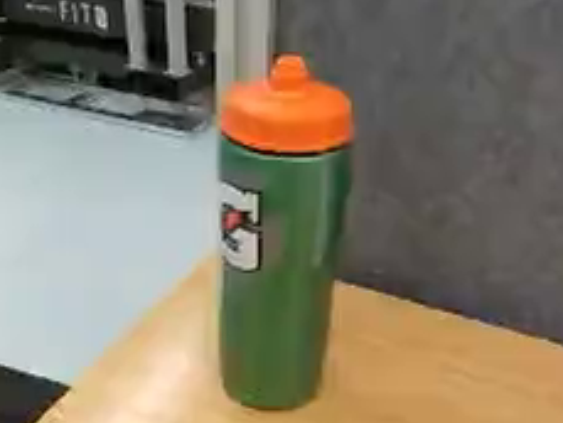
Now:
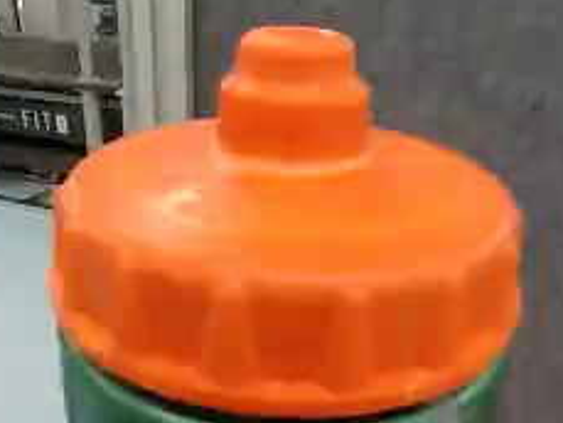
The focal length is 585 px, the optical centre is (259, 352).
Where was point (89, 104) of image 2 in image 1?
out of view
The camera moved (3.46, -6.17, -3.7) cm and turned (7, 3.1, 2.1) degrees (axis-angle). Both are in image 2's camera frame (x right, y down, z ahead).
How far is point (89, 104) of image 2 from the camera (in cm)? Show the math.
In image 1: out of view, so can't triangulate
Estimated depth: about 234.9 cm
